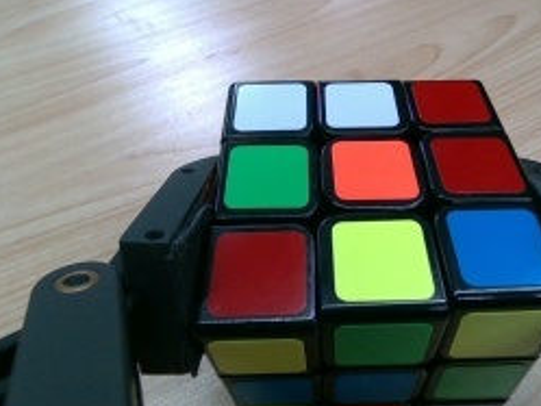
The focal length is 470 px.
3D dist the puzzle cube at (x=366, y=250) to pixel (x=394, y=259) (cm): 0.4
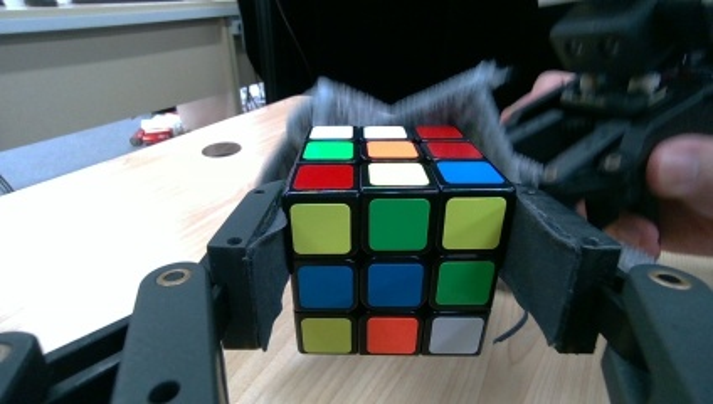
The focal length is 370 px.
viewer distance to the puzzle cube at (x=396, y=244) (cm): 9.2
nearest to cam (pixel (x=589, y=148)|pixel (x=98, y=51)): pixel (x=589, y=148)
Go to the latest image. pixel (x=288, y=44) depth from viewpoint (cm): 145.3
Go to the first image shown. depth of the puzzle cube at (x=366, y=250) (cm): 7.0
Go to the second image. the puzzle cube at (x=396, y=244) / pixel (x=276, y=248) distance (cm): 2.9
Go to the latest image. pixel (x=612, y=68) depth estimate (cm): 16.9
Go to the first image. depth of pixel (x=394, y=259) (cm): 6.8
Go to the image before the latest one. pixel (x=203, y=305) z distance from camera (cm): 6.8
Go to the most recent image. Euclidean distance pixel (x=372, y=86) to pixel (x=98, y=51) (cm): 101.9
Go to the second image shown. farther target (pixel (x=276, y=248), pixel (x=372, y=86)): pixel (x=372, y=86)
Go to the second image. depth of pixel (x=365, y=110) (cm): 16.2
